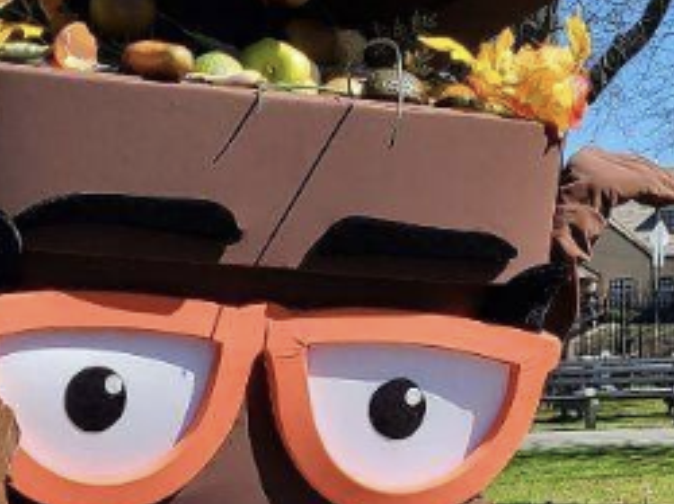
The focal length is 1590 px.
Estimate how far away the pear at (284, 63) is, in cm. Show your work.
Endpoints: (249, 45), (316, 87)
Real span ≈ 12.2 cm
Span in the image = sqrt((316 - 249)^2 + (87 - 45)^2) = 79 px
Distance = focal length * real span / span in the image = 1590 * 12.2 / 79 = 245.5 cm
